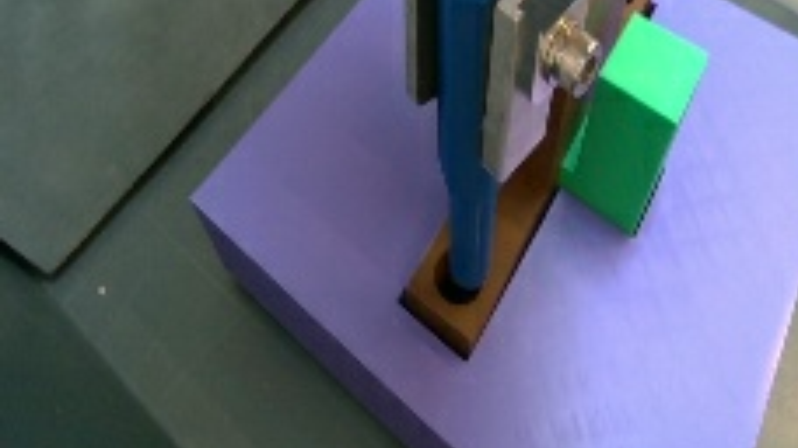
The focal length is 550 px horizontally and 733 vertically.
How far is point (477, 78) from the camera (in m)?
0.135
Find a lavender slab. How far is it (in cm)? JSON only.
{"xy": [603, 421], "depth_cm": 19.8}
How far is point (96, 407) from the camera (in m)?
0.225
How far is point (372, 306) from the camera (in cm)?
21.8
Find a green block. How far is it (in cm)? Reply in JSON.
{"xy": [645, 89], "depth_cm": 19.0}
